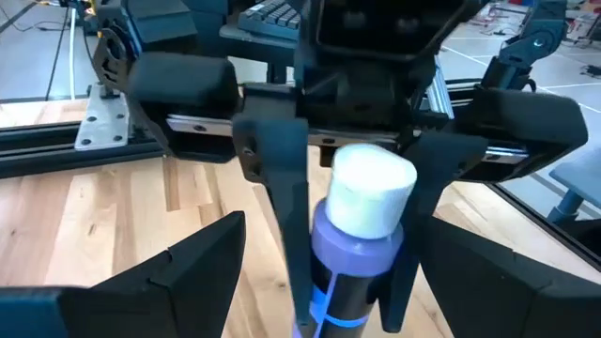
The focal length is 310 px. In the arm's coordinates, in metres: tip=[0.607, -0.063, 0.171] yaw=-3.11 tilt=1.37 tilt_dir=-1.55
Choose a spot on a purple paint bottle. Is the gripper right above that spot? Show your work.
Purple paint bottle: at (349, 246)
Spot straight below the gripper: (331, 224)
Error right in the picture ~ 0.005 m
Error up in the picture ~ -0.012 m
Picture right, in the arm's axes = (cos(yaw), sin(yaw)) = (cos(-3.11), sin(-3.11)) = (-1.000, -0.032)
Picture up, in the arm's axes = (-sin(yaw), cos(yaw)) = (0.032, -1.000)
Move = error right * picture right + error up * picture up = 0.005 * (-1.000, -0.032) + (-0.012) * (0.032, -1.000) = (-0.005, 0.012) m
Goal = tip + move = (0.607, -0.063) + (-0.005, 0.012) = (0.602, -0.051) m
Length of the move = sqrt((-0.005)**2 + 0.012**2) = 0.013 m
Lined up (within 0.02 m)? 0.013 < 0.02, so yes
